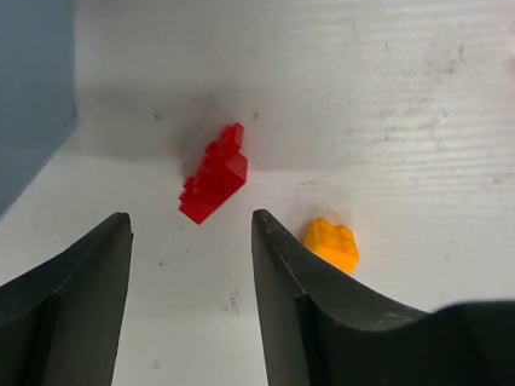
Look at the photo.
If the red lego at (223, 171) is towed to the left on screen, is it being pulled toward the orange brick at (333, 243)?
No

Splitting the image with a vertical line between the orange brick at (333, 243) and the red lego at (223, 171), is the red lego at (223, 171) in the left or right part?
Left

